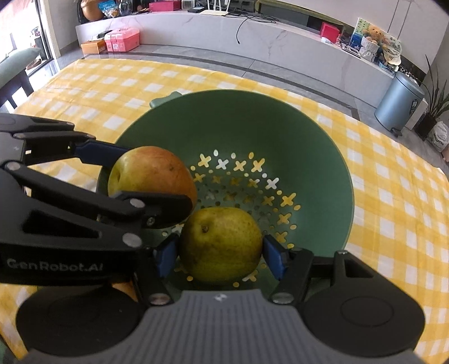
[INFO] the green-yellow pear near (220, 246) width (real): 0.052 m
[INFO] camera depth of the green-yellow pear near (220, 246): 0.119 m
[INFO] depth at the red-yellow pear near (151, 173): 0.123 m
